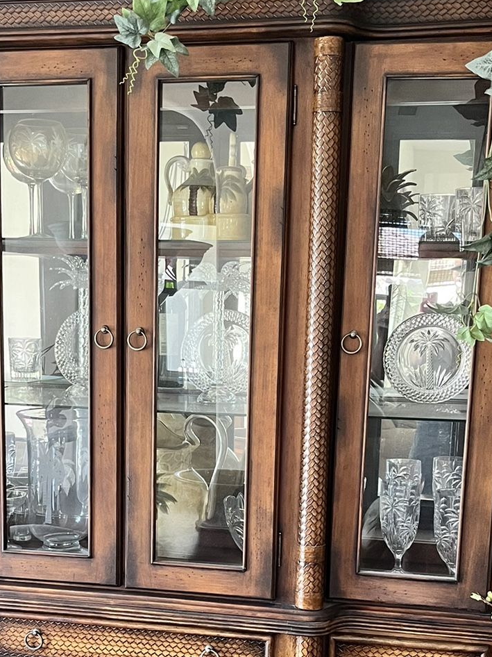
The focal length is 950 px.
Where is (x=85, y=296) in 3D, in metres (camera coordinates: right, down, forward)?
(-0.32, -0.06, 1.88)

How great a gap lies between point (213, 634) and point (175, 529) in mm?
220

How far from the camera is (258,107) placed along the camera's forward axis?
5.86 feet

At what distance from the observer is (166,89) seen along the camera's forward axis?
72.0 inches

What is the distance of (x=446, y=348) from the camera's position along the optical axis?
5.90 feet

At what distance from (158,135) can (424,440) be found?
76 centimetres

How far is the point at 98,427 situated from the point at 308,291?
1.59ft

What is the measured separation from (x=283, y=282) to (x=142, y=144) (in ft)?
1.22

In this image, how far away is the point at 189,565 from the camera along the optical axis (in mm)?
1818

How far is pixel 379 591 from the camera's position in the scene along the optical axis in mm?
1782

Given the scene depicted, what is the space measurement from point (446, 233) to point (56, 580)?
102 centimetres

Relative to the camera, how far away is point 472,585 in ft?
5.78

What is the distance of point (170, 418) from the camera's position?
1.85m

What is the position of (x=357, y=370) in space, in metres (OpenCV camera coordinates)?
(0.21, 0.08, 1.79)

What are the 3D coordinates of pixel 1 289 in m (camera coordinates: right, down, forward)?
(-0.49, -0.08, 1.89)

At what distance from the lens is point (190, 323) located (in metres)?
1.86

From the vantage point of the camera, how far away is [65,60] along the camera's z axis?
6.06 ft

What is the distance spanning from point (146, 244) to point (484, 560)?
871 mm
